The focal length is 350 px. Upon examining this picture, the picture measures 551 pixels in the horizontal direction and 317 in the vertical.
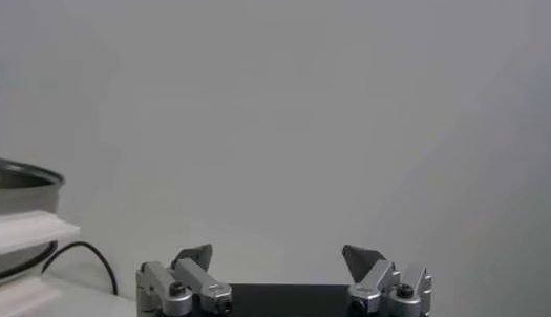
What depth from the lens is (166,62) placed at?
598 mm

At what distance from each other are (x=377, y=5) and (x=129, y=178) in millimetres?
494

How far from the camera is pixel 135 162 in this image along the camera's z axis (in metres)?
0.60

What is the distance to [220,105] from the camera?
0.58 metres

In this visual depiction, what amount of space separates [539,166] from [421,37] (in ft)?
0.81

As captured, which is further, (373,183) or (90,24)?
(90,24)

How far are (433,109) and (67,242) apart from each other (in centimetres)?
65.9

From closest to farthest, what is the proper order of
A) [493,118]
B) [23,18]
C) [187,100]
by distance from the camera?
[493,118] < [187,100] < [23,18]

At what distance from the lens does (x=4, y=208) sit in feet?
0.85

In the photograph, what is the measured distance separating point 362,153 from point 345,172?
3.8 cm

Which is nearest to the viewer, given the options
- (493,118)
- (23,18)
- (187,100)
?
(493,118)

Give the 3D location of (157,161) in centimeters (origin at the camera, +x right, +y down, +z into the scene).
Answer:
(-20.4, 0.5, 59.5)

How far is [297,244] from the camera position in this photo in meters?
0.55

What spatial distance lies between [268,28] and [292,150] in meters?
0.20

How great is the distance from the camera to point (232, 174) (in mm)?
573

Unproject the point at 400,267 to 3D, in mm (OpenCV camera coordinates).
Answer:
(188, 164, 524)

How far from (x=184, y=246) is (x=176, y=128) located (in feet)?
0.66

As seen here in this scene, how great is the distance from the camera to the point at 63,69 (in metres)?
0.63

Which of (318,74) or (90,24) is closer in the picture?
(318,74)

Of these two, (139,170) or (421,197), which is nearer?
(421,197)

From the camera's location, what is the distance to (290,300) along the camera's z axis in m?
0.15

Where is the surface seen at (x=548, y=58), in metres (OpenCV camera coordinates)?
(0.376, -0.138, 0.497)

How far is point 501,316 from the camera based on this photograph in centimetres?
49.9
